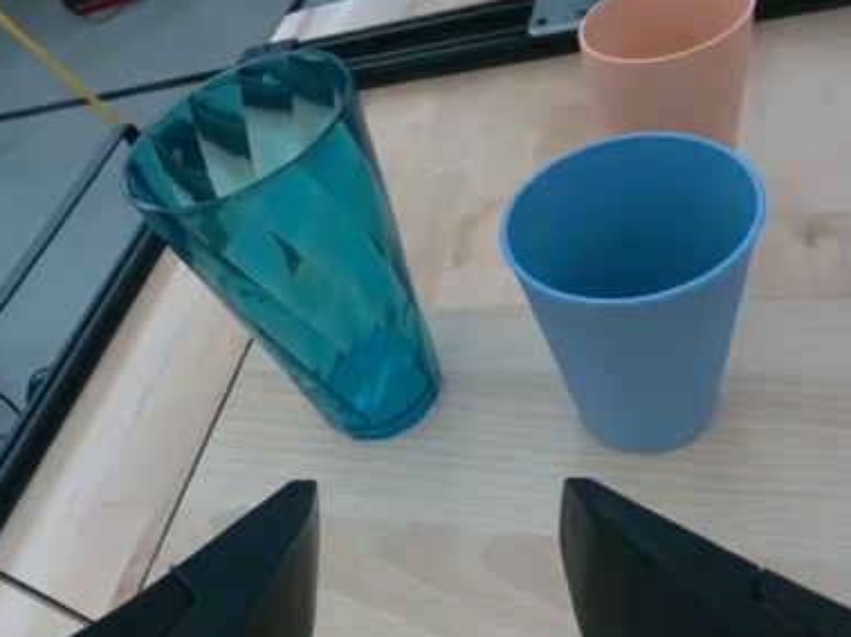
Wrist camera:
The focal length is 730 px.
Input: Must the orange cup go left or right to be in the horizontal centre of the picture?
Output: Left.
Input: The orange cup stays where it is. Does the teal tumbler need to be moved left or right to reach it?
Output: Right.
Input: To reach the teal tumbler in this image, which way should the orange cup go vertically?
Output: Down.
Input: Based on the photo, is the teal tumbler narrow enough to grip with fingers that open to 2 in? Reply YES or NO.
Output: NO.
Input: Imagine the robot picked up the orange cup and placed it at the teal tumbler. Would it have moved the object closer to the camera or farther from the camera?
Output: Closer.
